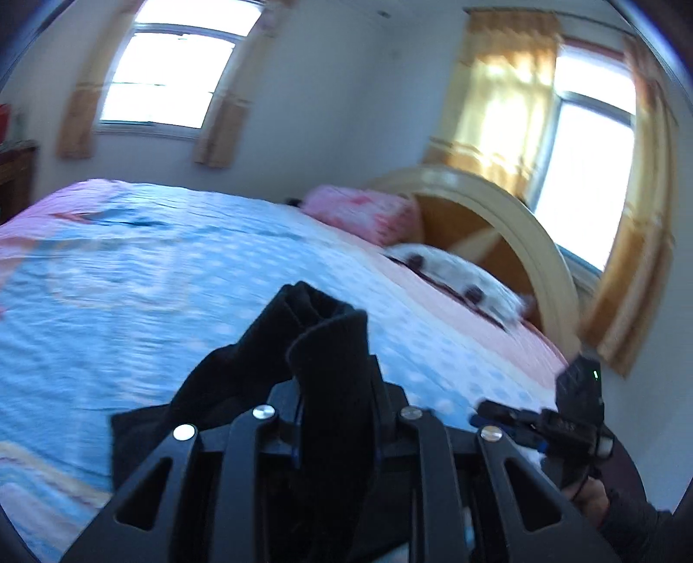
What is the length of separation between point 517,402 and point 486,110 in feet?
5.044

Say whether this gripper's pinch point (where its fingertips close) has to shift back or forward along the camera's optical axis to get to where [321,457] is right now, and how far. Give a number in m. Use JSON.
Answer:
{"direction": "back", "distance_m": 0.046}

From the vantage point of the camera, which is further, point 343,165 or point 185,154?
point 343,165

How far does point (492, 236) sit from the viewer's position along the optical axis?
3.689 feet

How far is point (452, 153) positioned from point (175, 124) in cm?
200.5

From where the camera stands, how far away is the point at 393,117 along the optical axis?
1.694 m

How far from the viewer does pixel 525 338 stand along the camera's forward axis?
0.719 m

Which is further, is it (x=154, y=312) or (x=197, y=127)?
(x=197, y=127)

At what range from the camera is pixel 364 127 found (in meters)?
1.957

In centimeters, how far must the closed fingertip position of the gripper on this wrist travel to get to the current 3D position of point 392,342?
39.0

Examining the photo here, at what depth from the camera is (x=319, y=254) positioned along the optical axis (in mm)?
811

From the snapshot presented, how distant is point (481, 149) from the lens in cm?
114.8

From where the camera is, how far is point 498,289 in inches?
33.32

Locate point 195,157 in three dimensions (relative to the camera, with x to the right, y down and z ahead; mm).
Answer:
(-1070, -1040, 1581)

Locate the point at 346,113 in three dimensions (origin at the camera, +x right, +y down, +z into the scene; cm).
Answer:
(8.0, -174.6, 209.9)

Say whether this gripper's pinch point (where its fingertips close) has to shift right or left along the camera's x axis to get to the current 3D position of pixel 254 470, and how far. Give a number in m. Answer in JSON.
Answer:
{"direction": "left", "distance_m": 0.021}

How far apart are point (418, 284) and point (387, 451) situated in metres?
0.863

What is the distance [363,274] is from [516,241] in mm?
796

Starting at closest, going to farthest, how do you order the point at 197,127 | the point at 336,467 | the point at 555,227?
1. the point at 336,467
2. the point at 555,227
3. the point at 197,127

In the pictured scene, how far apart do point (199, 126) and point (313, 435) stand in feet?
7.783

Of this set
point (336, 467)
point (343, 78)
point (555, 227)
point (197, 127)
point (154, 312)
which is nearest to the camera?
point (336, 467)

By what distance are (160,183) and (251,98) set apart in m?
0.988

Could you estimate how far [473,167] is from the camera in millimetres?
1196

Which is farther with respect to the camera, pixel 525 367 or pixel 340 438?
pixel 525 367

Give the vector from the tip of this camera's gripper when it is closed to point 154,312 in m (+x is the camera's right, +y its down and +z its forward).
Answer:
(-0.277, -0.011, 0.201)

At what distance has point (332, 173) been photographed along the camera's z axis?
7.571 feet

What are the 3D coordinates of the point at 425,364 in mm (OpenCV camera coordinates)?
(159, 125, 454)
